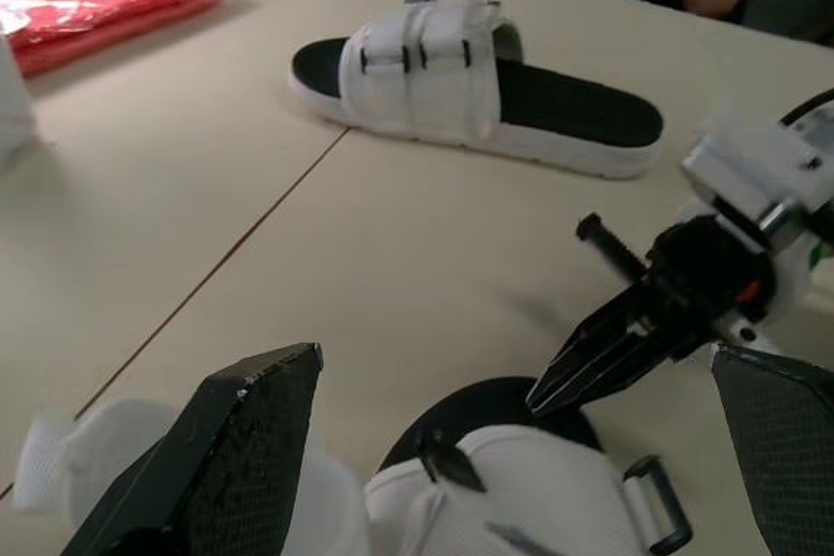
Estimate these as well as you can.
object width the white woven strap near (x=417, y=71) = 3.7 inches.
